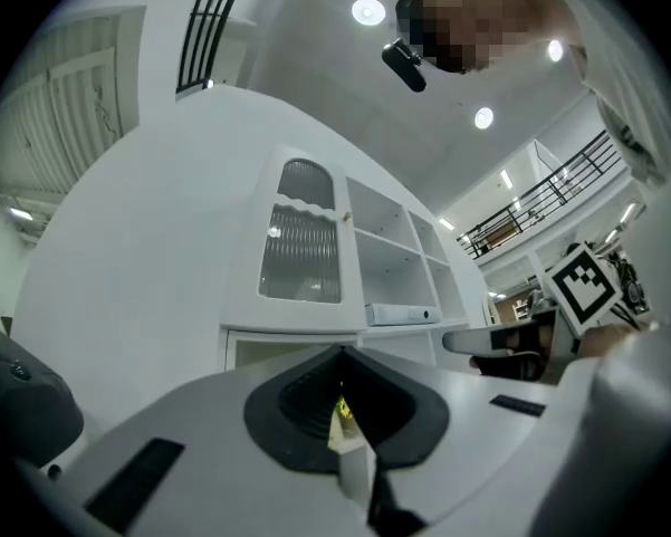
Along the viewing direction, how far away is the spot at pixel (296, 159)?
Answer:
543 mm.
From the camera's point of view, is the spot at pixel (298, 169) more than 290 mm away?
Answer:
Yep.
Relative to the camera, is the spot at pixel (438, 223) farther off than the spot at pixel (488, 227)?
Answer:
Nope.
